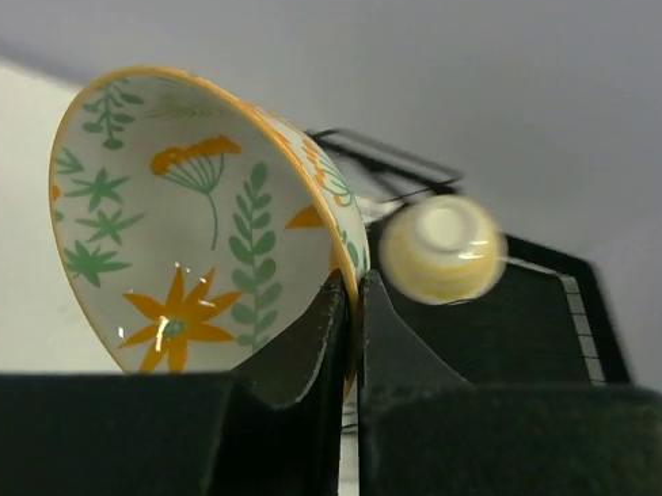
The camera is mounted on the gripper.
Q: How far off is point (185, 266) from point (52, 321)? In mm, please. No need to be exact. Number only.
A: 319
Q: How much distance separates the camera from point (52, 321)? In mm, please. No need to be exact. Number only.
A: 462
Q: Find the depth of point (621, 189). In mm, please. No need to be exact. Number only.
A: 778
